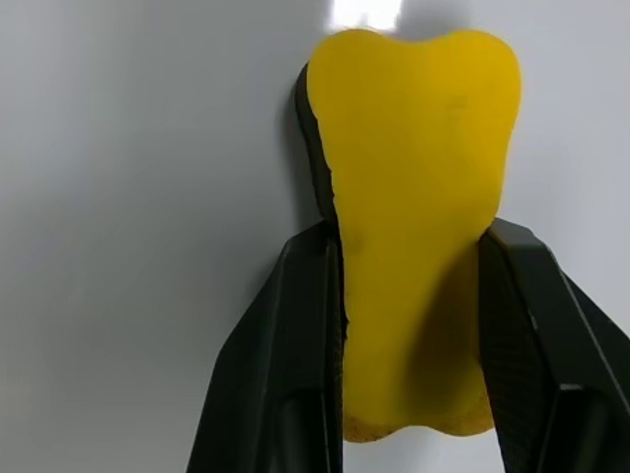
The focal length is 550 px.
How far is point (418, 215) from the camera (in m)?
0.09
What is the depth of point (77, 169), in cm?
9.4
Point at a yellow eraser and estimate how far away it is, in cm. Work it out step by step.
Pixel: (412, 175)
Edge pixels: (414, 42), (414, 425)
Span in the image = 425 - 42 = 383 px
Physical span ~ 6.3 cm
Distance = focal length * physical span / span in the image = 550 * 6.3 / 383 = 9.0 cm
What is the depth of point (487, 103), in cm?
8.6
